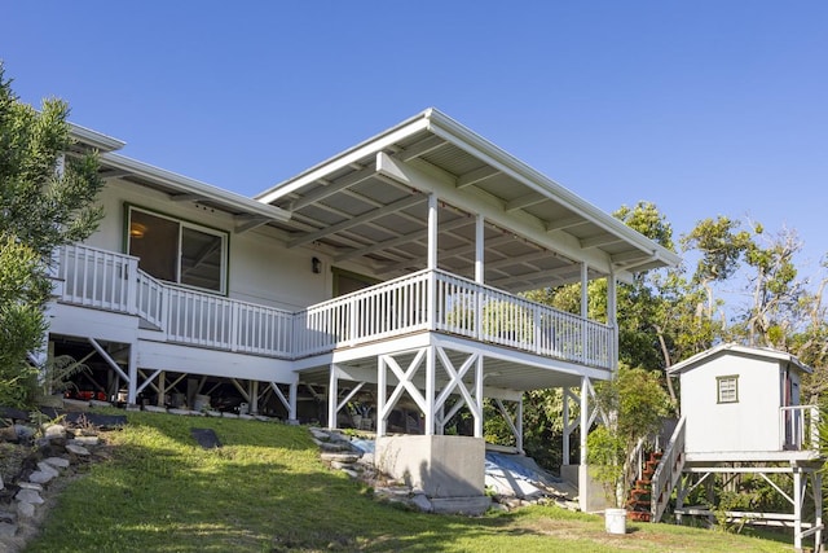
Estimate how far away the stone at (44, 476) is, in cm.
831.2
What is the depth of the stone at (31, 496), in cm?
769.9
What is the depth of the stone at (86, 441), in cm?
982.8
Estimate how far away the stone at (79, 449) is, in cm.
937.1
